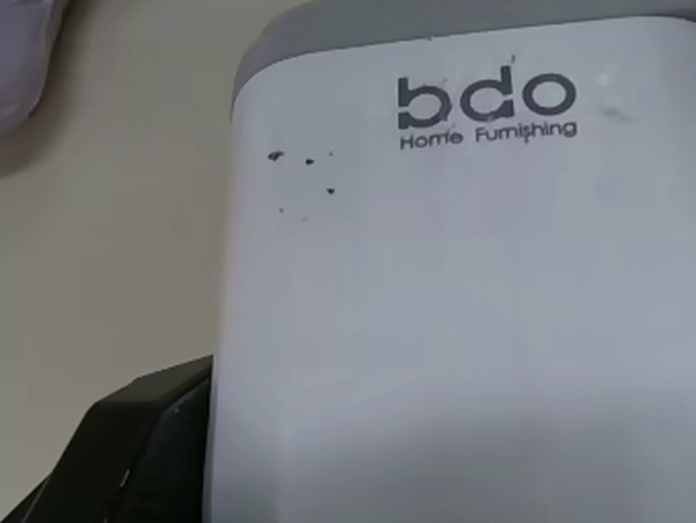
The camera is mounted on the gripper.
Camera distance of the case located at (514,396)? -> Seen from the camera, the case located at (514,396) lies at a depth of 73 millimeters.
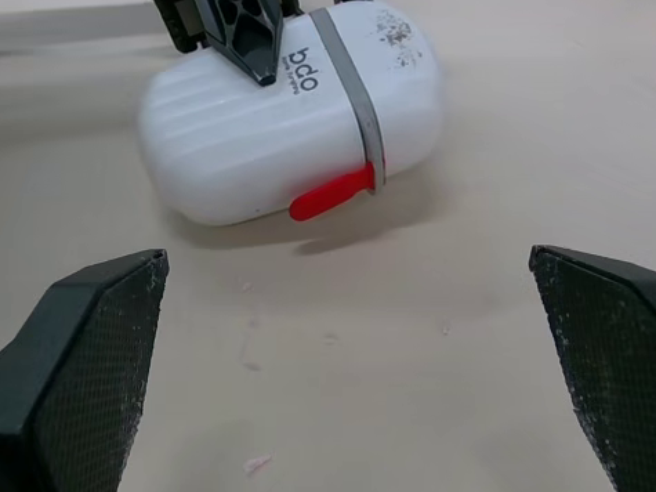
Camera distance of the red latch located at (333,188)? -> Seen from the camera, the red latch located at (333,188) lies at a depth of 185 millimeters.
